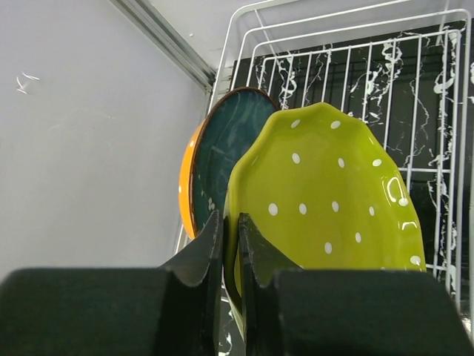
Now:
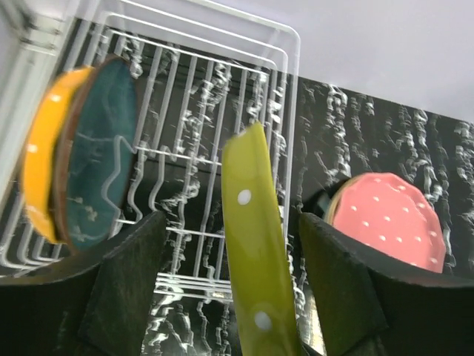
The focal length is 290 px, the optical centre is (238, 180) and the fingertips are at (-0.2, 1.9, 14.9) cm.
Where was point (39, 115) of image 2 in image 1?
[182, 165]
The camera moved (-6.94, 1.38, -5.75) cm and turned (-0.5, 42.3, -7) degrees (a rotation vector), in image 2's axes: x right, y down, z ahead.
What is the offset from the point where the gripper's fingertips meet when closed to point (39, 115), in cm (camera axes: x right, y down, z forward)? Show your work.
Same point in image 1: (182, 165)
Lens distortion: small
Corrected for the turn = (182, 165) rotated by (0.5, -42.3, 7) degrees = (-144, 122)
Parallax in x = -144 - 39 = -183 px
Pixels from centre = -144 - 238 = -382 px
Depth = (focal length * move right - pixels from centre * move ahead) / parallax = (290 * (-6.94) - (-382) * (-5.75)) / (-183) = (-2012.6 - 2196.5) / (-183) = -4209.1 / (-183) = 23.0 cm
Right of the camera ~ -16.0 cm
Down from the camera ~ -5.3 cm
Offset = (right, down, depth) - fingertips = (-16.0, -5.3, 23.0) - (-0.2, 1.9, 14.9) = (-15.8, -7.2, 8.1) cm
Would closing now pinch that exact spot? no
